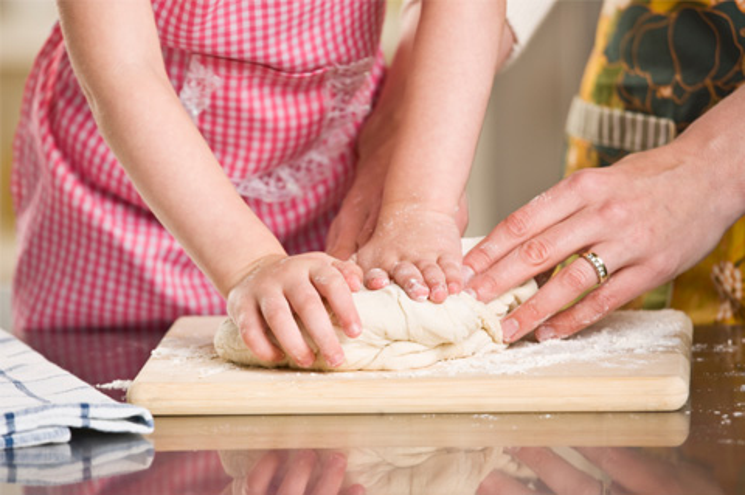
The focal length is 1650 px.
From one end to the other, the dough is roughly 22 cm.
In camera coordinates, the wooden cutting board has a depth of 103 cm.
The straight-line distance between the wooden cutting board at 449,385 and the dough at 401,332 is 8 cm.
